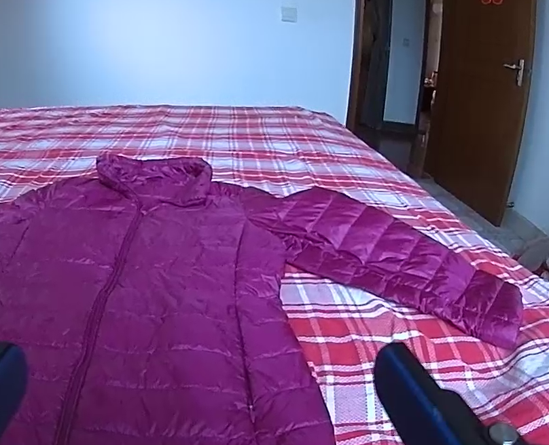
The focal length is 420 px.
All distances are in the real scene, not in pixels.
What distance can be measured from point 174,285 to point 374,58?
3776 mm

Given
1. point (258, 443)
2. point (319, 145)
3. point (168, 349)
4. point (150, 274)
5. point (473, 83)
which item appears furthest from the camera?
point (473, 83)

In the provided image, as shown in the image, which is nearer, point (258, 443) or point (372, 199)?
point (258, 443)

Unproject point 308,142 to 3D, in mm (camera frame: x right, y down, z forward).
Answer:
(93, -209, 1088)

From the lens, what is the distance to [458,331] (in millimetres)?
398

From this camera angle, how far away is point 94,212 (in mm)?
549

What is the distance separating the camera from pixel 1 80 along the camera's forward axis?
2.017 metres

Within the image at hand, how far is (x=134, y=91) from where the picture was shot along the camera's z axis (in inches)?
88.50

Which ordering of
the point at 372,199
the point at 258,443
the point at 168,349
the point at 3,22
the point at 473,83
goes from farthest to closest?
1. the point at 473,83
2. the point at 3,22
3. the point at 372,199
4. the point at 168,349
5. the point at 258,443

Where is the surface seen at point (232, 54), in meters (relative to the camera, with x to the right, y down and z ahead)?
(-0.217, -0.980, 2.295)

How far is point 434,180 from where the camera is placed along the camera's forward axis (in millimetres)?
2966

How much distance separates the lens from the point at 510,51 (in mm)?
1987

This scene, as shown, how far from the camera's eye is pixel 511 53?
198.8cm

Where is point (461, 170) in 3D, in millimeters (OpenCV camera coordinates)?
(1289, -349, 2647)

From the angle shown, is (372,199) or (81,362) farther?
(372,199)

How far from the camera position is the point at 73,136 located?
1019mm

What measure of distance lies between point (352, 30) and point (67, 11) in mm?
1712

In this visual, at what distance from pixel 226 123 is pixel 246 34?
1.291 metres

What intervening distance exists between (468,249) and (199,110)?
3.665ft

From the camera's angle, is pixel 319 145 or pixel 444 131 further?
pixel 444 131

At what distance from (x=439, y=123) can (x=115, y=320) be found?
296.6 cm

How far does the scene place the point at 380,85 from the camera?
12.471ft

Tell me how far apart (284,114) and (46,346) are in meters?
1.227
